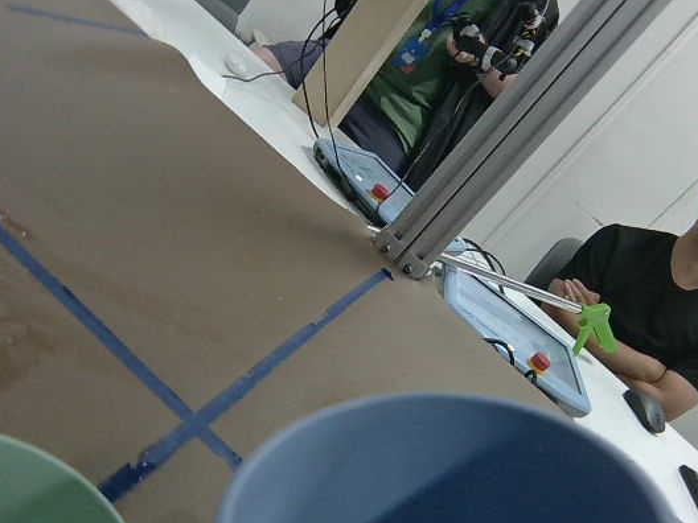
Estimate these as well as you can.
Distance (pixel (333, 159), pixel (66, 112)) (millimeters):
653
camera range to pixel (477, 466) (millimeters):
145
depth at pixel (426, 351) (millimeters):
550
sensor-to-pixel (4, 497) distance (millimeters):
203
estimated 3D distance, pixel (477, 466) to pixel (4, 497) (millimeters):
158
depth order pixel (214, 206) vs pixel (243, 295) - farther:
pixel (214, 206)
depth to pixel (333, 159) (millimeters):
1096
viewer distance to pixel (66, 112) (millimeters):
474
